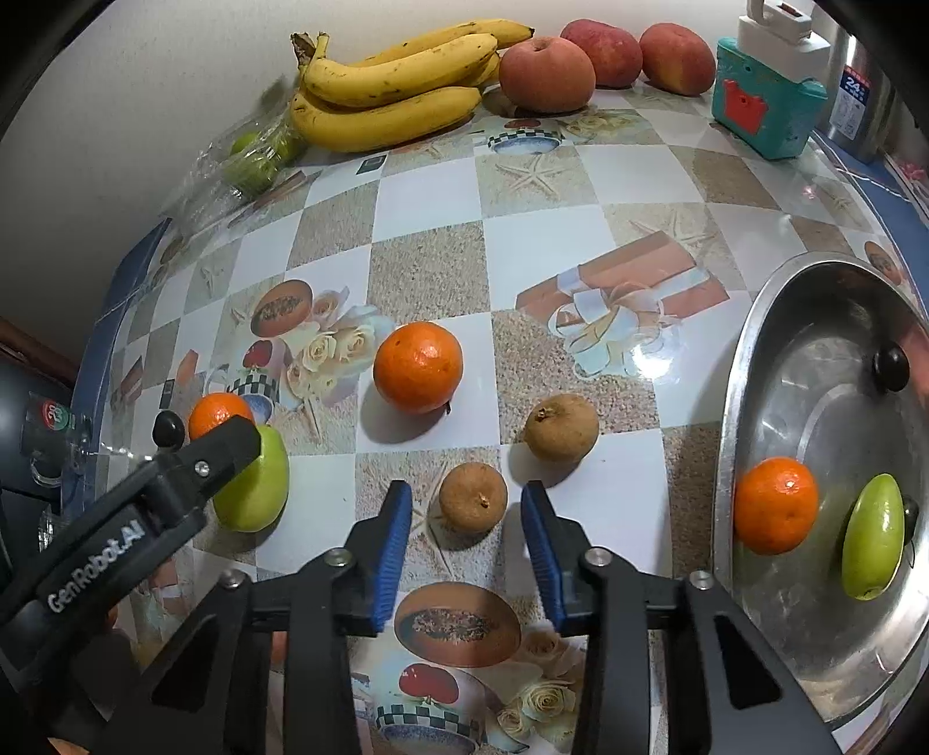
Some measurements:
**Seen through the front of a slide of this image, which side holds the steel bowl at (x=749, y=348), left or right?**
Right.

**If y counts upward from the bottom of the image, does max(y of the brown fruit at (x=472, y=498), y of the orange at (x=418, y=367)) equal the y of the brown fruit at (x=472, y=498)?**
No.

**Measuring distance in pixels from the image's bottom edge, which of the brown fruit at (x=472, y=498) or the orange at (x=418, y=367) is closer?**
The brown fruit.

